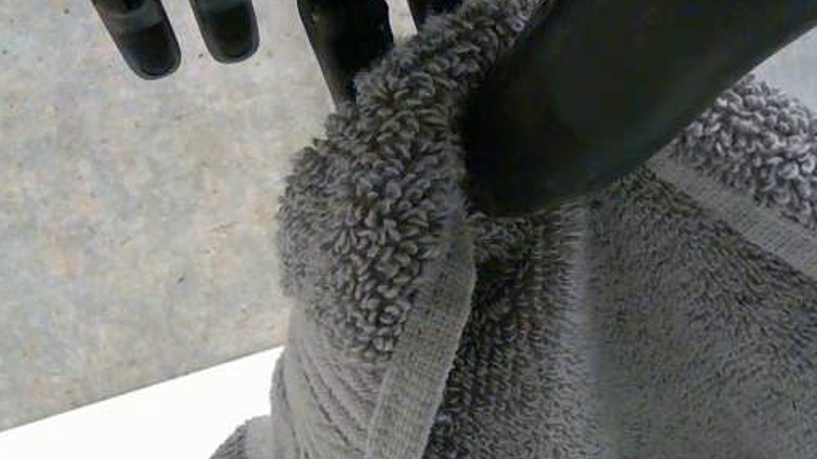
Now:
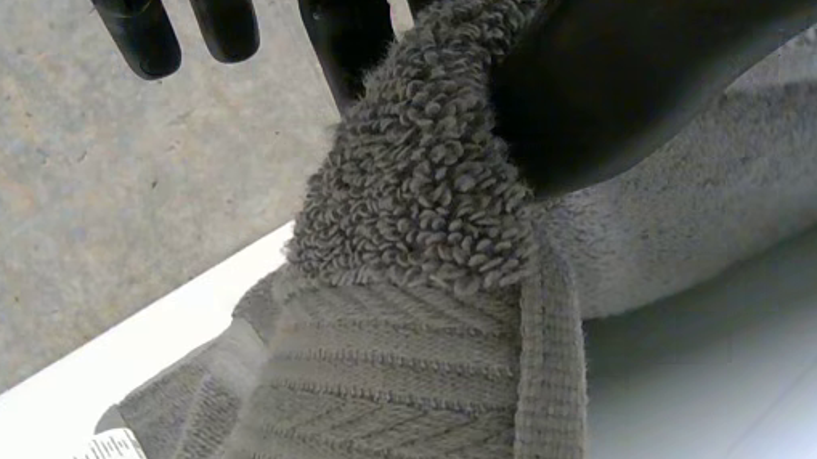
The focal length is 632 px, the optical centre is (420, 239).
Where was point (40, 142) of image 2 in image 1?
[94, 220]
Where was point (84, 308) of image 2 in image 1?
[81, 377]
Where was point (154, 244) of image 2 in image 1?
[164, 334]
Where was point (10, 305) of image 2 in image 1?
[17, 358]
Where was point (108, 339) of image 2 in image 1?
[93, 413]
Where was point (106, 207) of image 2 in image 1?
[132, 291]
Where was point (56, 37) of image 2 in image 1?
[138, 136]
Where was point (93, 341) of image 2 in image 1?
[80, 410]
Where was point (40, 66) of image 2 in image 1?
[116, 157]
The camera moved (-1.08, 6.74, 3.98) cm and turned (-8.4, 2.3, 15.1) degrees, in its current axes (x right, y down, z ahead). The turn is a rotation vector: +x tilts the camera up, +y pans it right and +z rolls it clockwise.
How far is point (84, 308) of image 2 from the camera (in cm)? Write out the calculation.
Match in image 1: (81, 377)
Lens distortion: small
With the camera's turn undone = (81, 377) rotated by (8.4, -2.3, -15.1) degrees = (95, 370)
Parallax in y = 370 - 308 = 62 px
Pixels from centre = 370 - 239 = 131 px
Depth = (focal length * move down - pixels from centre * move ahead) / parallax = (632 * 6.74 - 131 * 3.98) / 62 = (4259.68 - 521.38) / 62 = 3738.3 / 62 = 60.3 cm
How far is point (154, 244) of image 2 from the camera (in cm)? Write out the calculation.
Match in image 1: (164, 334)
Lens distortion: small
With the camera's turn undone = (164, 334) rotated by (8.4, -2.3, -15.1) degrees = (161, 309)
Parallax in y = 309 - 244 = 65 px
Pixels from centre = 309 - 239 = 70 px
Depth = (focal length * move down - pixels from centre * move ahead) / parallax = (632 * 6.74 - 70 * 3.98) / 65 = (4259.68 - 278.6) / 65 = 3981.08 / 65 = 61.2 cm
